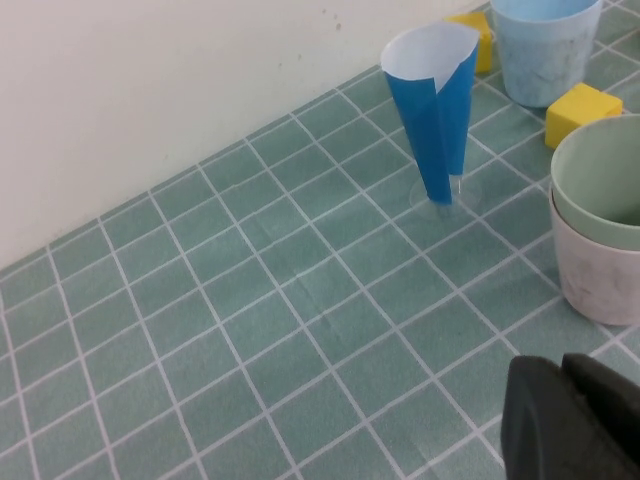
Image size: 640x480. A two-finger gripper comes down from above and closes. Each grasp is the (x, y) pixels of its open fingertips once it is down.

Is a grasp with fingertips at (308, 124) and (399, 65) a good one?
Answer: No

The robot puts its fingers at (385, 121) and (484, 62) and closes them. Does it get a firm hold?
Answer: Yes

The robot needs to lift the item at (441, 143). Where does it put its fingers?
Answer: [[370, 102], [501, 77]]

